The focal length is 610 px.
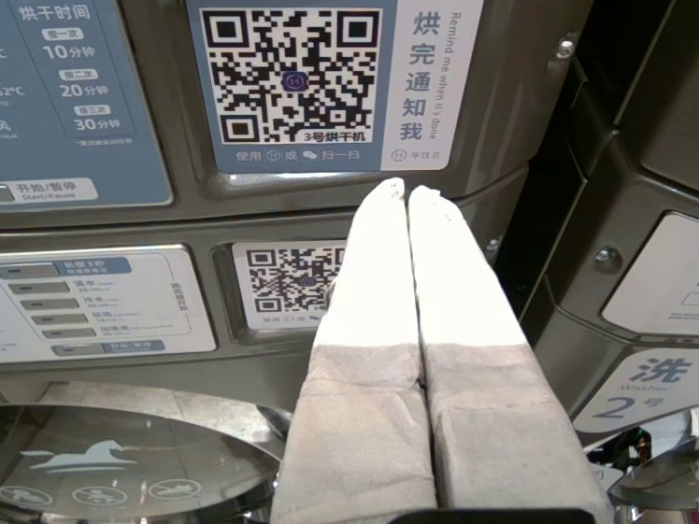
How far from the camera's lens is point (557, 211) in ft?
1.30

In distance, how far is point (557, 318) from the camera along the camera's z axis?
429mm

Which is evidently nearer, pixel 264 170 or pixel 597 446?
pixel 264 170

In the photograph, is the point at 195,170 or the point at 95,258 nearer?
the point at 195,170

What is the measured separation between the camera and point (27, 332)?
1.127 ft

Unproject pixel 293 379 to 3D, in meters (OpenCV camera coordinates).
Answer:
(-0.039, 0.083, 0.435)

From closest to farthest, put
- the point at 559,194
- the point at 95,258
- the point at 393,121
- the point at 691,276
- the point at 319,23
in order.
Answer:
the point at 319,23
the point at 393,121
the point at 95,258
the point at 691,276
the point at 559,194

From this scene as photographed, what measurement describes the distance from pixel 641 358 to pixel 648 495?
40.6 centimetres

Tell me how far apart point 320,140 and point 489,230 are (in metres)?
0.13

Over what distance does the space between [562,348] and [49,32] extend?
1.264ft

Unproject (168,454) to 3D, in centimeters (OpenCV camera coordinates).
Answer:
(-17.2, 18.4, 58.6)

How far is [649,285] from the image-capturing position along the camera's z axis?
36.4 centimetres

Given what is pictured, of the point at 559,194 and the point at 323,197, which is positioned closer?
the point at 323,197

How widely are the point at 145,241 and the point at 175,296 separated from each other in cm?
4.8

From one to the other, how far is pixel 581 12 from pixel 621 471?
0.52 m

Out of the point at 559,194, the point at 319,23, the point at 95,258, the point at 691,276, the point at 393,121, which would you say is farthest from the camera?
the point at 559,194

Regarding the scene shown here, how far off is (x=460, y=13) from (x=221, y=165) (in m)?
0.12

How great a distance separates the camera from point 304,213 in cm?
29.5

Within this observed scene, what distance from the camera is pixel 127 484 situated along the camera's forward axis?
2.044ft

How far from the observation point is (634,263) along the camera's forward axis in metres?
0.35

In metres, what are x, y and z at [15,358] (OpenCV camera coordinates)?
(-0.201, 0.058, 0.367)

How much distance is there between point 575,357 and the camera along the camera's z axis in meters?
0.45

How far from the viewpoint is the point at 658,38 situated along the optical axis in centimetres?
27.9
